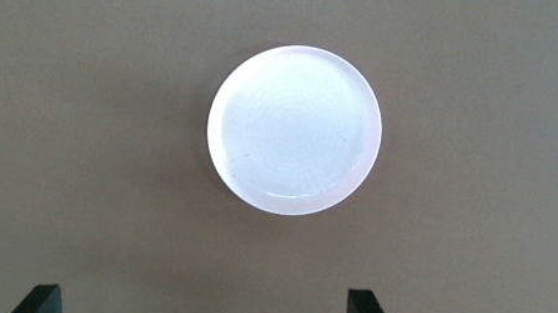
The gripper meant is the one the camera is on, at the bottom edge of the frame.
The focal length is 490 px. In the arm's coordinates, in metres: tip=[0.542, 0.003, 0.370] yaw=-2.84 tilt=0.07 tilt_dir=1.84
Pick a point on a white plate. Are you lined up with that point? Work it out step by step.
White plate: at (294, 127)
Spot straight below the gripper: (227, 114)
Gap right in the image: about 0.071 m
Gap up in the image: about -0.016 m
Image right, in the arm's axes = (cos(yaw), sin(yaw)) = (cos(-2.84), sin(-2.84)) = (-0.955, -0.297)
Image up, in the arm's axes = (-sin(yaw), cos(yaw)) = (0.297, -0.955)
Move = gap right * image right + gap up * image up = 0.071 * (-0.955, -0.297) + (-0.016) * (0.297, -0.955) = (-0.073, -0.006) m
Target = tip + move = (0.542, 0.003) + (-0.073, -0.006) = (0.469, -0.003) m
Distance to move = sqrt((-0.073)^2 + (-0.006)^2) = 0.073 m
Lined up (within 0.02 m)? 0.073 >= 0.02, so no
